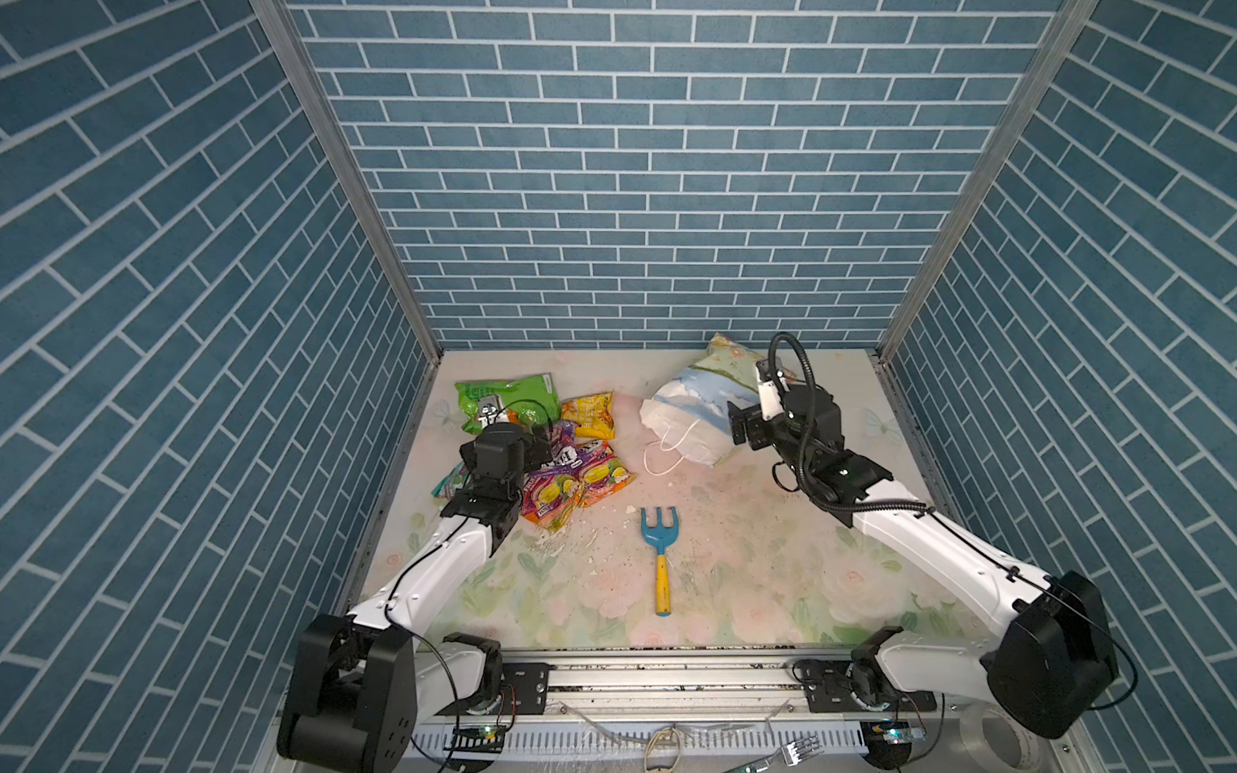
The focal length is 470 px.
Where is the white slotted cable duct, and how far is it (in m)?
(582, 739), 0.714 m
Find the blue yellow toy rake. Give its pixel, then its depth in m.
(661, 536), 0.898 m
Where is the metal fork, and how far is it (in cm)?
(799, 751), 68.9 cm
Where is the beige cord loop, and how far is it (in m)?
(669, 769), 0.668 m
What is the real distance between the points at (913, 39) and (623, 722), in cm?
117.2
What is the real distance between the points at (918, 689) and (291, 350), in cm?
103.9
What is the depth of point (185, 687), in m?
0.586
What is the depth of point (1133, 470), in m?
0.641
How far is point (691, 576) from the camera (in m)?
0.873
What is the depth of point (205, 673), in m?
0.611
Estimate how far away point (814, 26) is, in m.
0.745
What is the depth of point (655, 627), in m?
0.815
